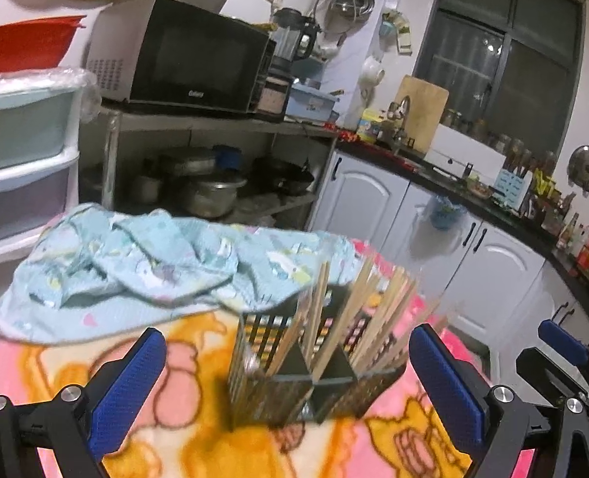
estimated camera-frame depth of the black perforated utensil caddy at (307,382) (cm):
25
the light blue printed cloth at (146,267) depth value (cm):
43
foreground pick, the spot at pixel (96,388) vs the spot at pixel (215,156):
spot at pixel (96,388)
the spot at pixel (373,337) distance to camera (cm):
33
